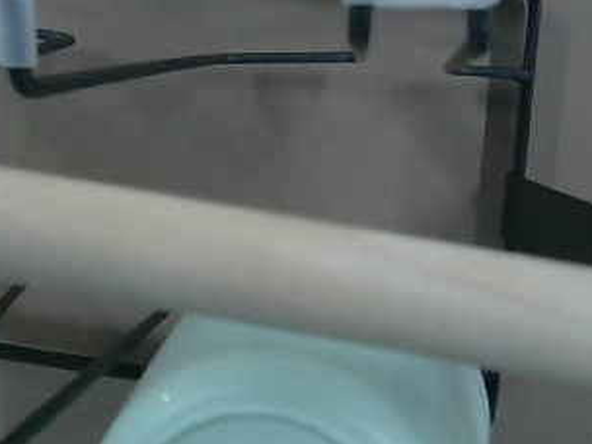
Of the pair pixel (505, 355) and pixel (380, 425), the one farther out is pixel (380, 425).
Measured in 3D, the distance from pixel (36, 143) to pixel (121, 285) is 0.187 metres.
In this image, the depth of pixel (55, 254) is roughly 0.107 metres.
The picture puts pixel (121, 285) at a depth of 0.108 metres.
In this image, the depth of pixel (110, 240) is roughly 0.107 metres.
